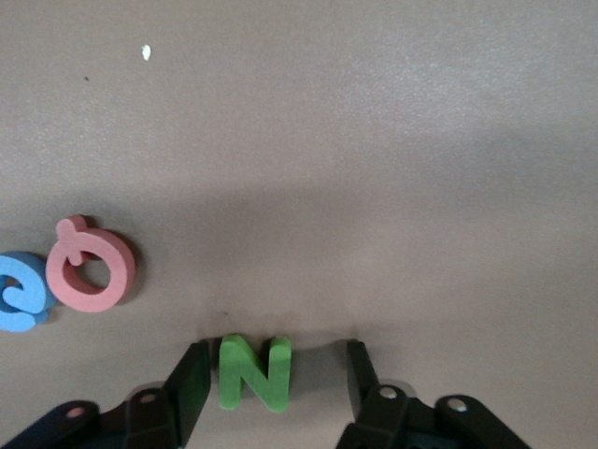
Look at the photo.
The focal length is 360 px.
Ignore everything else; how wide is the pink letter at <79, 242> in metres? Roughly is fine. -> 0.03 m
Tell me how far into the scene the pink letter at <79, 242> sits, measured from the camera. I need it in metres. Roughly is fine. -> 0.14 m
